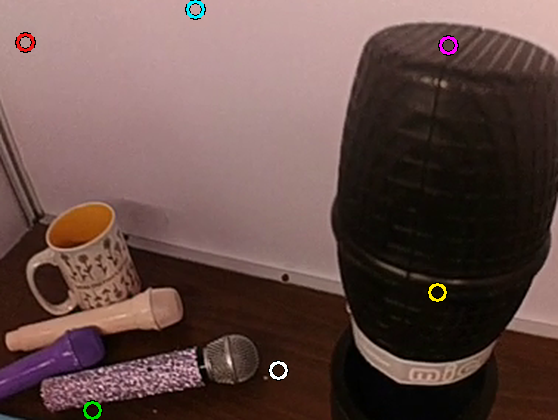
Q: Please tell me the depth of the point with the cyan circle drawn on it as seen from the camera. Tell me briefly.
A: Roughly 48.6 cm from the viewpoint.
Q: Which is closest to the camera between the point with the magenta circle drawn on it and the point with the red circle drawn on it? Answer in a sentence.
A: The point with the magenta circle drawn on it, it seems.
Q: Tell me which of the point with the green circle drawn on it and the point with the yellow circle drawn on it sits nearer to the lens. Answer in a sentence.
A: The point with the yellow circle drawn on it is closest.
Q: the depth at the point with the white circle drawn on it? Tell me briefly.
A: Somewhere near 51.1 cm.
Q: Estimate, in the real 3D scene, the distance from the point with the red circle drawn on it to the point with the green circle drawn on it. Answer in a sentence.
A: They're about 48.2 cm apart.
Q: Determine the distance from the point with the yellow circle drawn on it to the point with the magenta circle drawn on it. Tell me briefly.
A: Close to 4.3 cm.
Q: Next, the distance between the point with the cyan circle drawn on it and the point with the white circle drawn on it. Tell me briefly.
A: Estimated: 38.3 cm.
